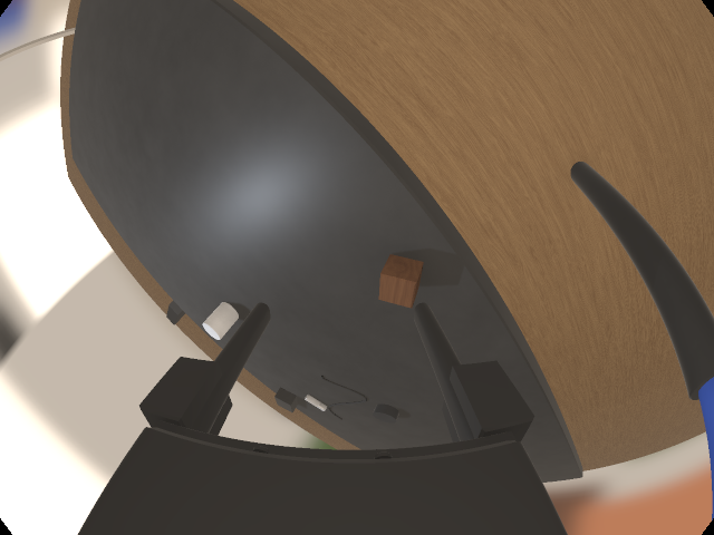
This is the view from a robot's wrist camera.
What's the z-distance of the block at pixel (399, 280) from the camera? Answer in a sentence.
The camera is 20.0cm from the block at pixel (399, 280).

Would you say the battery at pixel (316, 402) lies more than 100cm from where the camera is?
no

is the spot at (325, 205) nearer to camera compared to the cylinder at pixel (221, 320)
yes

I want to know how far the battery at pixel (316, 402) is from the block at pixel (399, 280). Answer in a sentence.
I get 43.8cm.

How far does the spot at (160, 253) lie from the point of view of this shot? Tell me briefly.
About 42.4cm.

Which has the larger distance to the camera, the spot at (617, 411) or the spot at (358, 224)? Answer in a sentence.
That would be the spot at (617, 411).

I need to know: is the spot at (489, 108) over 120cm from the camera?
no

